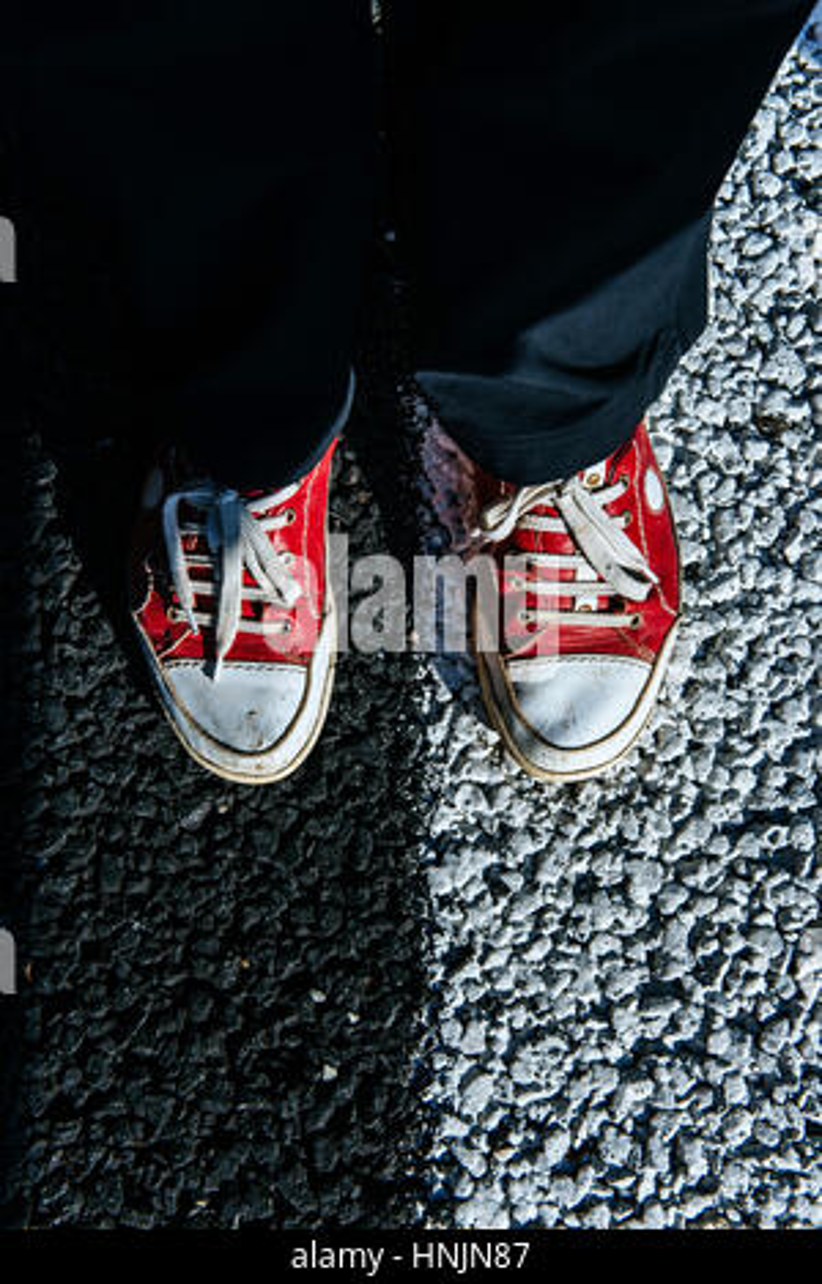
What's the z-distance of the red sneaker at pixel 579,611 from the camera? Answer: I'd say 875 millimetres.
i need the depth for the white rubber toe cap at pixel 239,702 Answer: It's about 863 millimetres away.
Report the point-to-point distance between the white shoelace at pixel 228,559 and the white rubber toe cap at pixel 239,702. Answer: My estimate is 73 millimetres.
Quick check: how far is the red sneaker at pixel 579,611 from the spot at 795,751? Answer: approx 137 millimetres
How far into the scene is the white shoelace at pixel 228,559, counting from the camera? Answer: I'd estimate 851 millimetres.
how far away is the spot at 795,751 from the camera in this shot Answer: Somewhere near 890 millimetres.
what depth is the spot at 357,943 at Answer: Its depth is about 842 millimetres.
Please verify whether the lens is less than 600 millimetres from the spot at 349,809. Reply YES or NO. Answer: NO
